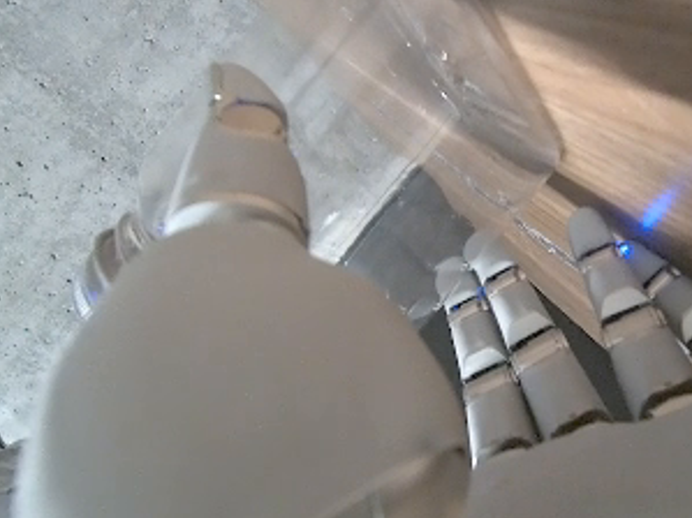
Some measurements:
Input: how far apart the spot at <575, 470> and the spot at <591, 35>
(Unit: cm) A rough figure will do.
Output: 8
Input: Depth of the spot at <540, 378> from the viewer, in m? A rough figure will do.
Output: 0.10
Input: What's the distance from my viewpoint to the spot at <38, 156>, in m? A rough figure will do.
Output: 1.05
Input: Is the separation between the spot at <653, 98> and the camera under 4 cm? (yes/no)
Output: no
